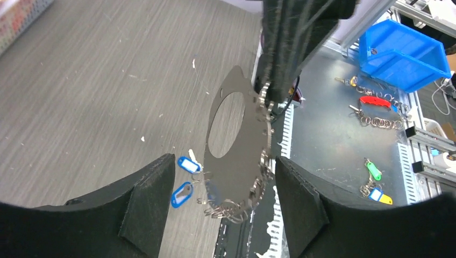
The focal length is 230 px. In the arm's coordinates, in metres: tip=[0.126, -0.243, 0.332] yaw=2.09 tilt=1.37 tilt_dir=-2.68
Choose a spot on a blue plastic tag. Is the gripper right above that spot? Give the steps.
Blue plastic tag: at (189, 166)
Going straight down, the gripper lands at: (181, 220)
Error right in the image ≈ 0.007 m
Error up in the image ≈ 0.101 m
Image right, in the arm's axes = (cos(yaw), sin(yaw)) = (cos(2.09), sin(2.09)) = (-0.496, 0.868)
Image up, in the arm's axes = (-sin(yaw), cos(yaw)) = (-0.868, -0.496)
Move = error right · image right + error up · image up = 0.007 · (-0.496, 0.868) + 0.101 · (-0.868, -0.496) = (-0.091, -0.044) m
New position = tip + move = (0.126, -0.243) + (-0.091, -0.044) = (0.035, -0.287) m
Length of the move = √((-0.091)² + (-0.044)²) = 0.101 m
Lined up (within 0.02 m)? 0.101 ≥ 0.02, so no
